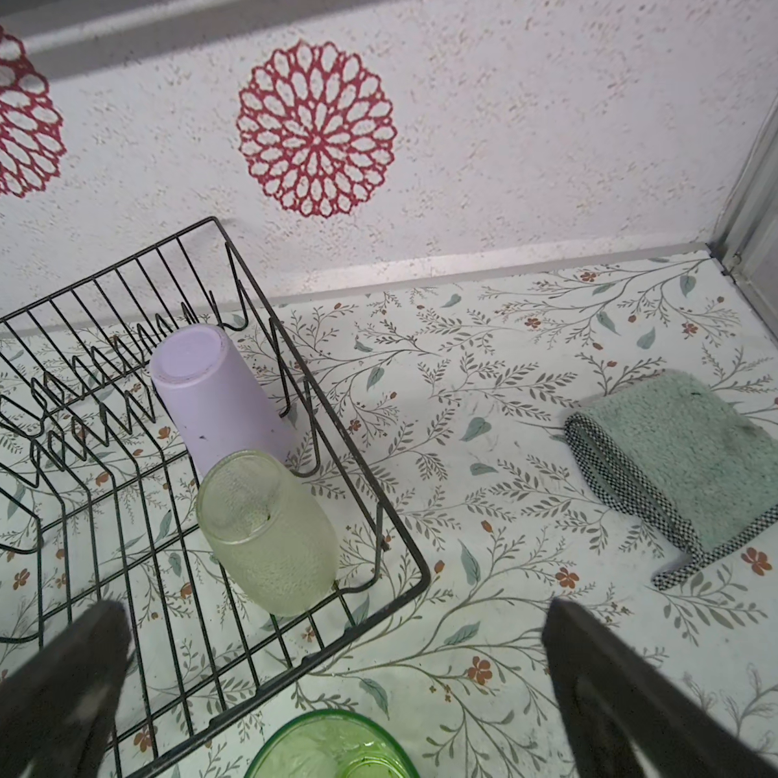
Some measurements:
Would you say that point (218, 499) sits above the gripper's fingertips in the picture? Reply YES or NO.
YES

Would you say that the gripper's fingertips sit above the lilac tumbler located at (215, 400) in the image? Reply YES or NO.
NO

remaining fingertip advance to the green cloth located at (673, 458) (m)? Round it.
~0.22 m

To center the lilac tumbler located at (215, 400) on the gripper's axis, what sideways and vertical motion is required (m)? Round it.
left 0.09 m and down 0.07 m

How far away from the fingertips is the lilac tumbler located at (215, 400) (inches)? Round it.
~9 in

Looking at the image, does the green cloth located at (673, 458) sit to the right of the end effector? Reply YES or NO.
YES

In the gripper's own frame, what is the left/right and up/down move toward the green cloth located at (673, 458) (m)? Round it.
right 0.27 m and down 0.12 m

